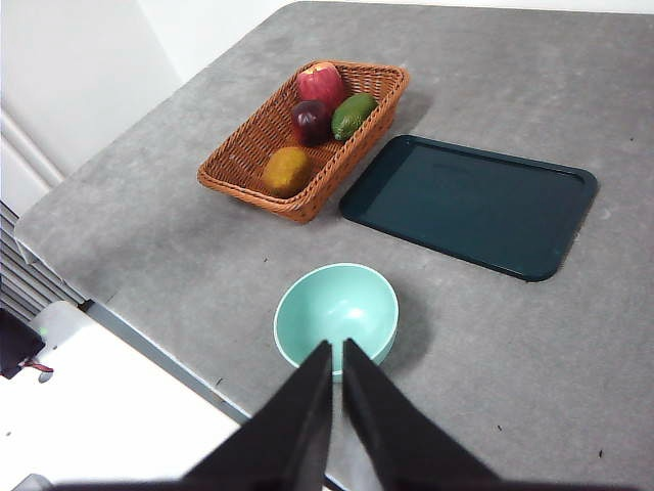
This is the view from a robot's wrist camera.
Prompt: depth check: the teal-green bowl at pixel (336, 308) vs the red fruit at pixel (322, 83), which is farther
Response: red fruit

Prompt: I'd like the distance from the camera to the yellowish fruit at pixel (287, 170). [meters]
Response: 0.567

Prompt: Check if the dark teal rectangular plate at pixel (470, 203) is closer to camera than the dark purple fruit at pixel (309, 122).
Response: Yes.

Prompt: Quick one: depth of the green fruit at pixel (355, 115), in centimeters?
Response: 61.8

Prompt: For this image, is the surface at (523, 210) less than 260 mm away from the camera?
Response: No.

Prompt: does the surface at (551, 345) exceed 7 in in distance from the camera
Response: Yes.

